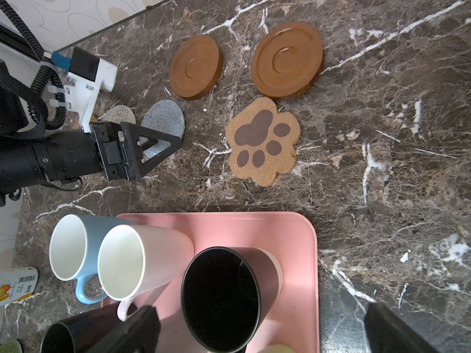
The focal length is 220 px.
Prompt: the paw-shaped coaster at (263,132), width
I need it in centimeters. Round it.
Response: 12

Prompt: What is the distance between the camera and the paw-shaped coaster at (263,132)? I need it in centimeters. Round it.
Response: 32

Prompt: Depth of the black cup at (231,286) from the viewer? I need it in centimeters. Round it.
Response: 28

